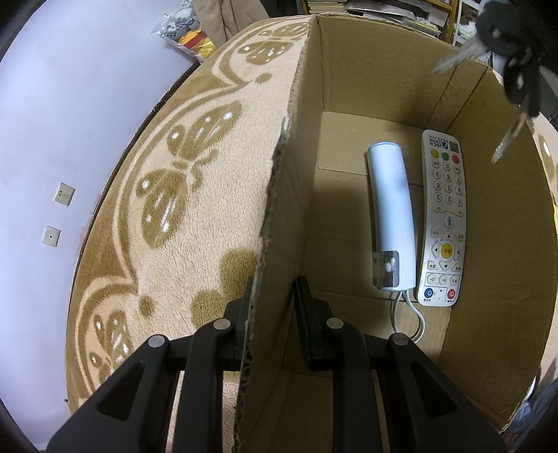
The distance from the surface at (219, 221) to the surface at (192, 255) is 4 cm.
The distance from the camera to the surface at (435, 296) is 13 cm.
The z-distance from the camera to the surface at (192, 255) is 19 cm.
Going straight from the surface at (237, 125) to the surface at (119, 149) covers 95 cm.
